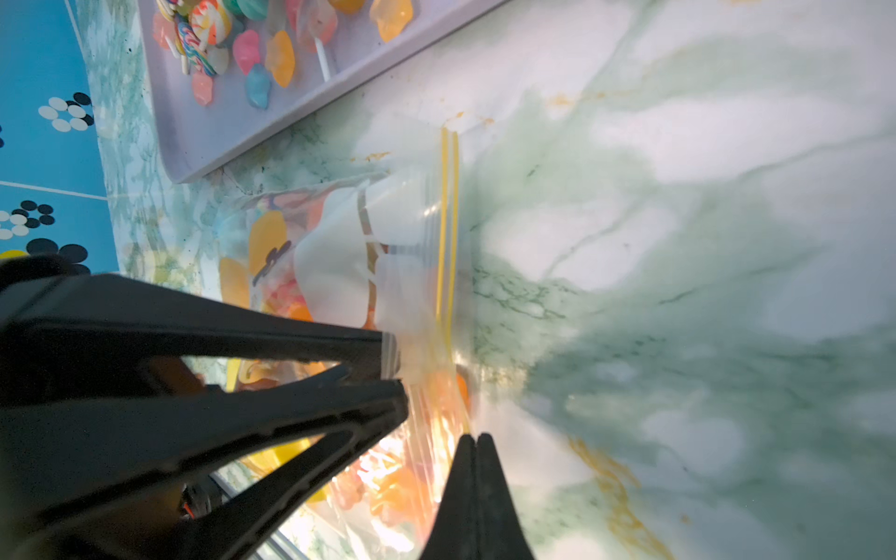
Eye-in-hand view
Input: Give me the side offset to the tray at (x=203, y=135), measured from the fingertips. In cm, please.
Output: left by 20
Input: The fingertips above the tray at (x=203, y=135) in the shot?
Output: no
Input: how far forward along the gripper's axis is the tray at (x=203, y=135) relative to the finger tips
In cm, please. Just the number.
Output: 18
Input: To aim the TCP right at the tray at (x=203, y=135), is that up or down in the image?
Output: up
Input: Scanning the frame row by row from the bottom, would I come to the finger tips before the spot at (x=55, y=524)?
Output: no
